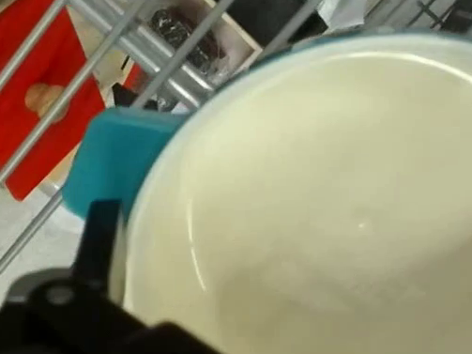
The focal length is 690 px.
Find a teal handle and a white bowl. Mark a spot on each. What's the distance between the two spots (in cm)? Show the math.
Teal handle: pixel (113, 154), depth ~ 16.8 cm
White bowl: pixel (369, 196), depth ~ 18.0 cm
Gap across the image ~ 6.7 cm
Depth gap = 18.0 - 16.8 = 1.2 cm
Straight-line distance = sqrt(gap across the image**2 + depth gap**2) = sqrt(6.7**2 + 1.2**2) = 6.8 cm
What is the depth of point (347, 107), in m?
0.17
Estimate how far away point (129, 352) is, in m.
0.09
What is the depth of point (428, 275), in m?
0.18
